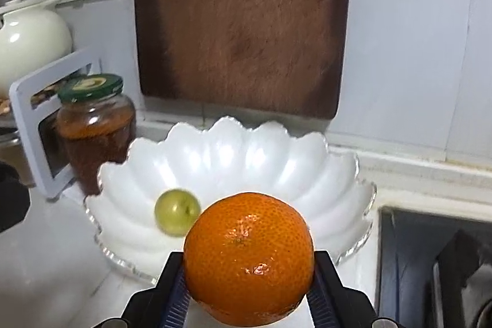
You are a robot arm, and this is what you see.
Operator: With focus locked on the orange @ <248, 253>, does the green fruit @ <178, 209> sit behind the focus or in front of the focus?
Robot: Behind the focus.
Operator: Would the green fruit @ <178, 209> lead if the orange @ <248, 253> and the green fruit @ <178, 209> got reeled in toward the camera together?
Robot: No.
